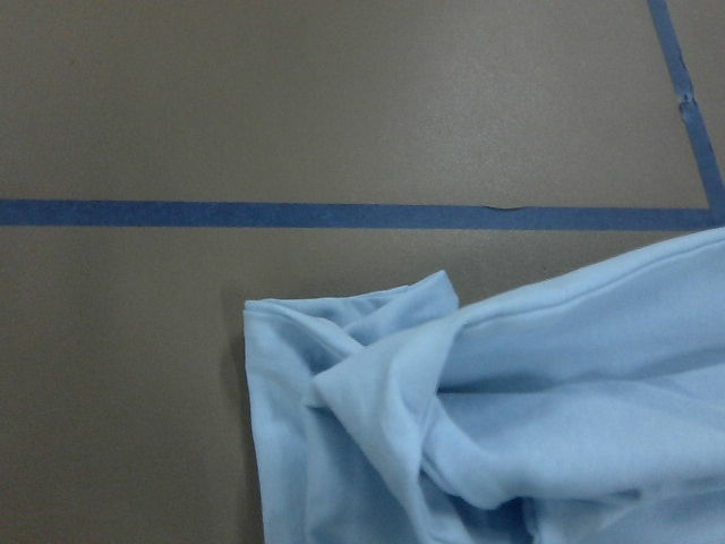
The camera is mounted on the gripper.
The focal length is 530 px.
Estimate how far from the lens pixel <428, 518> is.
[A] 156 mm
[B] 258 mm
=> [A]
Determine the distance from pixel <428, 518> to pixel <308, 128>.
[A] 67 mm
[B] 99 mm
[C] 45 mm
[D] 146 mm
=> [D]
Camera distance of pixel <698, 397>?
[A] 113 mm
[B] 183 mm
[C] 70 mm
[D] 296 mm
=> [B]
For my depth test, please say which of pixel <722, 482> and pixel <318, 57> is the farther object.
[A] pixel <722, 482>
[B] pixel <318, 57>
=> [B]
What is the direct line distance between pixel <540, 172> and pixel <722, 482>?
[A] 127 mm
[B] 406 mm
[C] 227 mm
=> [A]
Distance, pixel <698, 397> to pixel <561, 256>?
[A] 67 mm
[B] 95 mm
=> [A]
Is pixel <308, 128> less than 490 mm away from where the picture was taken?
[A] No
[B] Yes
=> [B]
